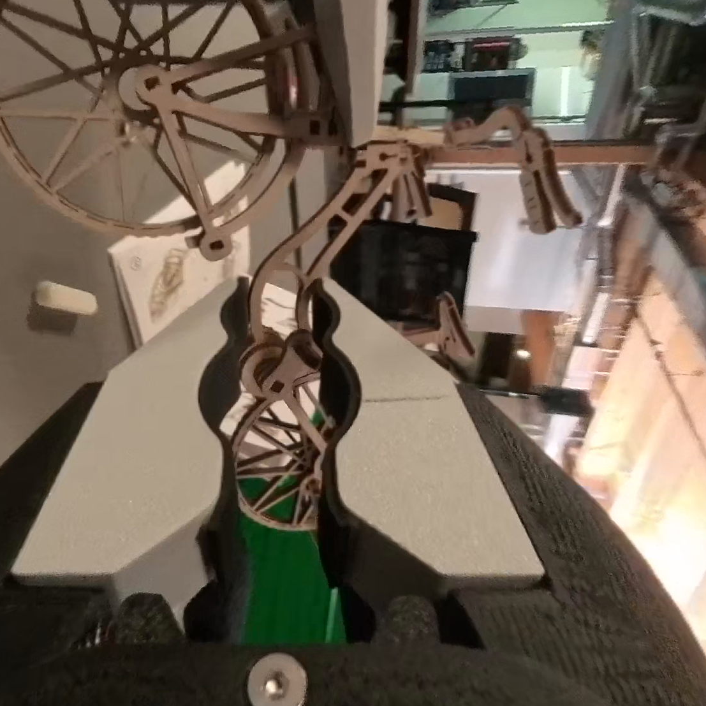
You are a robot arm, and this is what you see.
Let me know the depth of the wooden bicycle model at [173, 115]. Report lengths in meters.
=> approximately 0.107 m
Please tell me the depth of the surface at [352, 9] as seen from the camera. Report lengths in meters.
=> approximately 0.101 m
Checking: how far is the surface at [418, 204] from my camera right now? Report lengths in meters.
=> approximately 0.154 m
depth of the surface at [703, 201]
Report lengths in meters.
=> approximately 4.468 m
